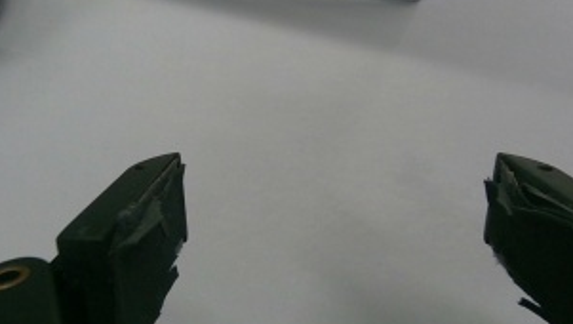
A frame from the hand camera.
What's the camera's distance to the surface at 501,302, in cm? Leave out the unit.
13.7
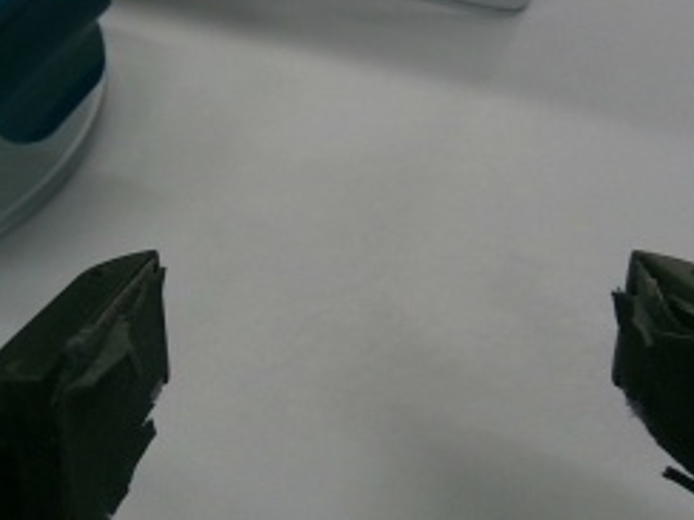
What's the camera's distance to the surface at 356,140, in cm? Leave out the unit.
19.3
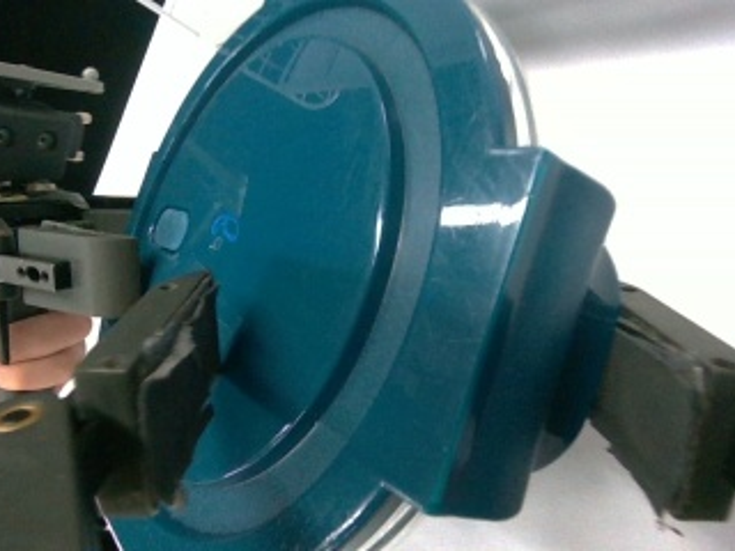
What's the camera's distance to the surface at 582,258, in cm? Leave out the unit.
6.3
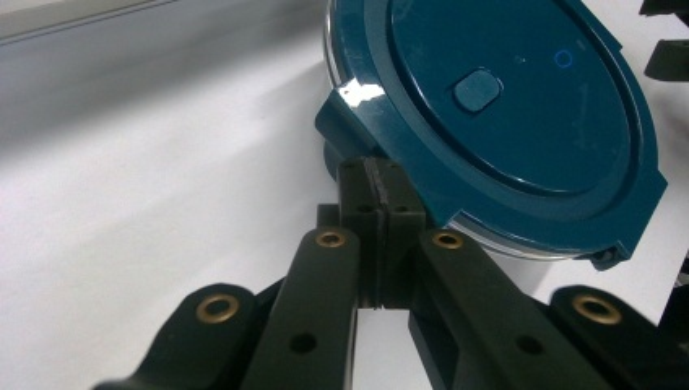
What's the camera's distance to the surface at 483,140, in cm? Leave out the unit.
10.4
